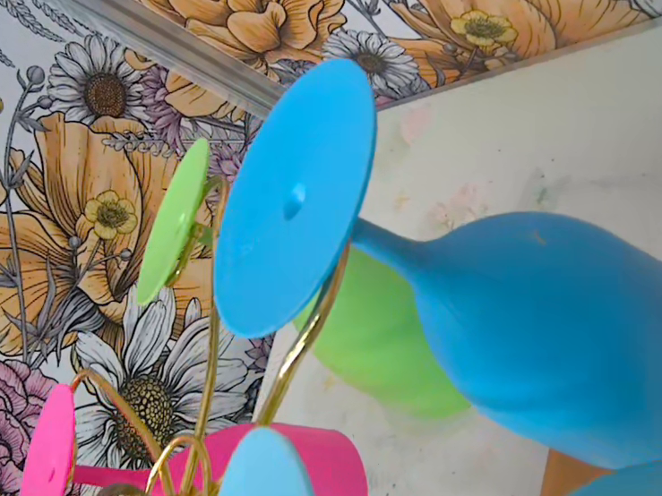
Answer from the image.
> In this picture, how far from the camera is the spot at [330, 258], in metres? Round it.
It's roughly 0.14 m from the lens.
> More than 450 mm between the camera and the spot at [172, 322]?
Yes
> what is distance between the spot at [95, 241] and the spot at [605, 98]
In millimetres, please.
approx 596 mm
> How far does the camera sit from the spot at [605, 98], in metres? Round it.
0.51 m.
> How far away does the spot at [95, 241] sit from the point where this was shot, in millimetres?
Looks like 761 mm.
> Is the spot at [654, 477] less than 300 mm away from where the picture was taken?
Yes
